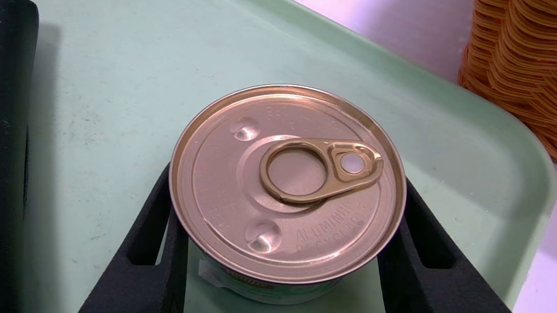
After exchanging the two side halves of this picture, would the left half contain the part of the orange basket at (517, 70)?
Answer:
yes
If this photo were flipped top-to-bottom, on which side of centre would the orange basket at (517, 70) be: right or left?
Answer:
right
